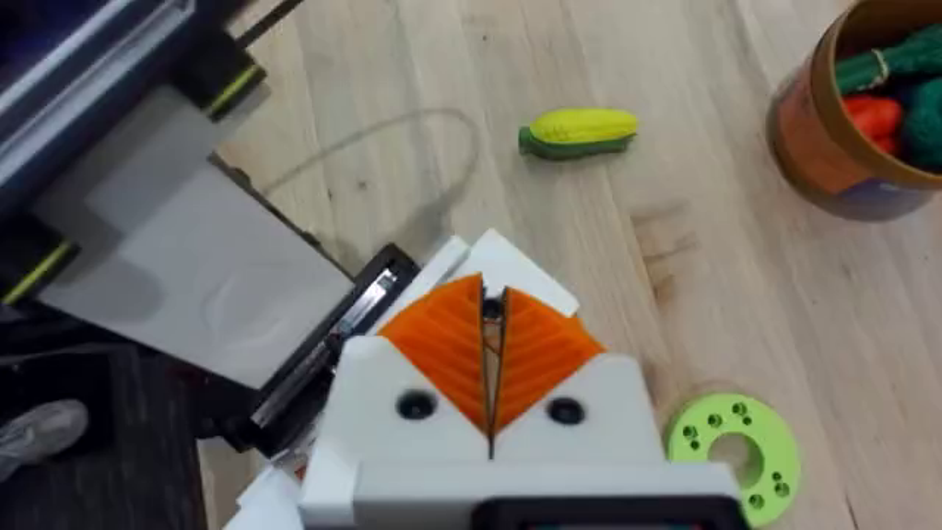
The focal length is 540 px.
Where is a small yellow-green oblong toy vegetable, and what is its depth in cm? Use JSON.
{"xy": [574, 133], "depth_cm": 40.5}
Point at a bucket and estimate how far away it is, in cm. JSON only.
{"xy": [848, 177], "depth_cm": 36.3}
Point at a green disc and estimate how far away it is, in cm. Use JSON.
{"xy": [721, 414], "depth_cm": 37.6}
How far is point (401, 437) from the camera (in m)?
0.123
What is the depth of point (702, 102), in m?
0.439
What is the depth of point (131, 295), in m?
0.156
